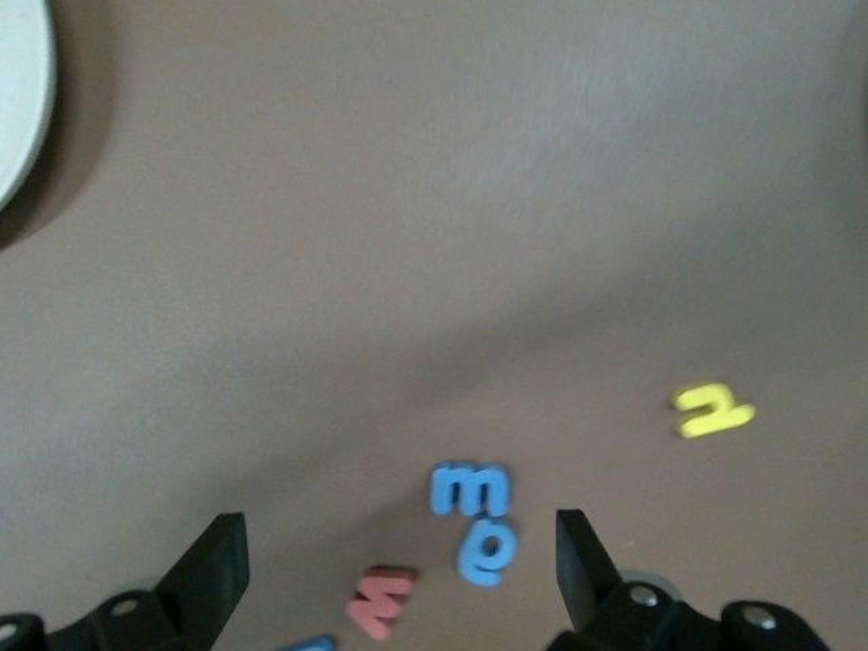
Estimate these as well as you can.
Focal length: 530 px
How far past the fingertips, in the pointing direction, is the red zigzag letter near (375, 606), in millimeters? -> 91 millimeters
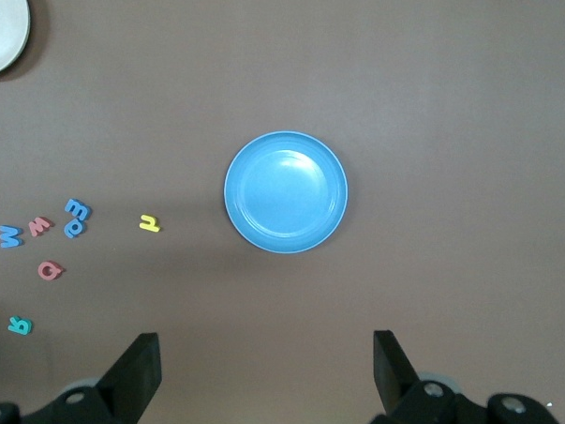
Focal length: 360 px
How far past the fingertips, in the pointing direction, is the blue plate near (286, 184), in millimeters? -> 444 millimeters
